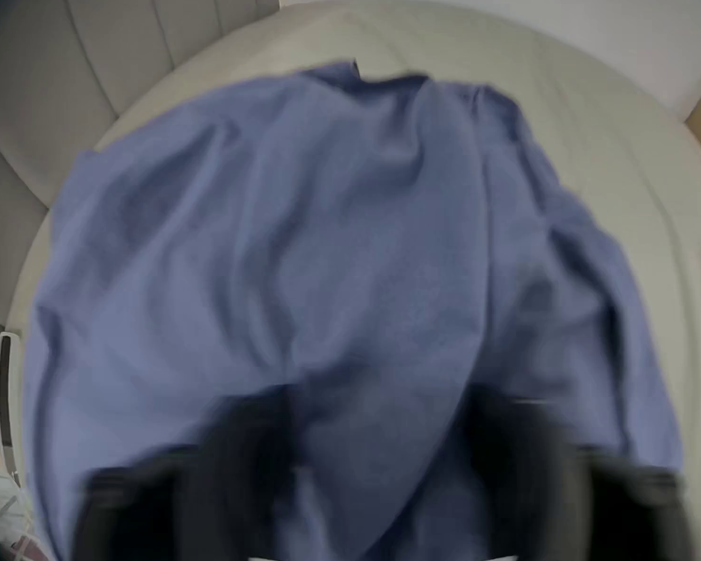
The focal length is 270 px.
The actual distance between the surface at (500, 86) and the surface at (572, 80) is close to 19.6 cm.
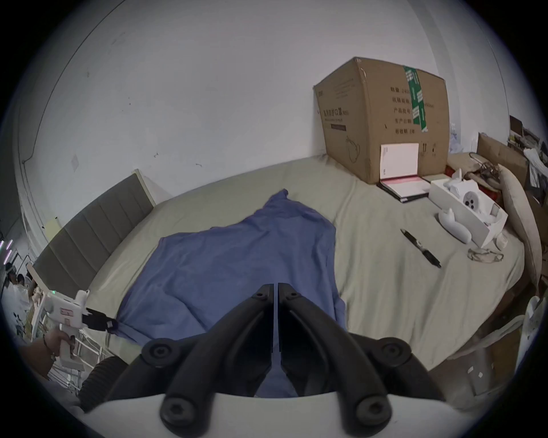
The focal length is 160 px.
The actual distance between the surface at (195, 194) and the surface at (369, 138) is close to 105.1 cm.
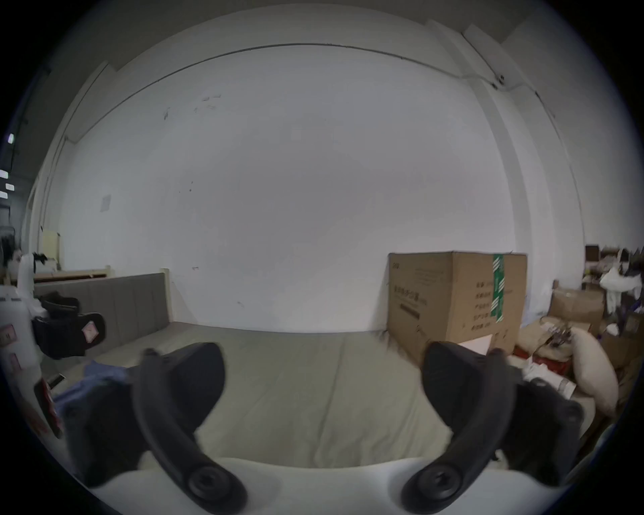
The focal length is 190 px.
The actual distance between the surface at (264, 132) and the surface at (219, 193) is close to 53.5 cm.
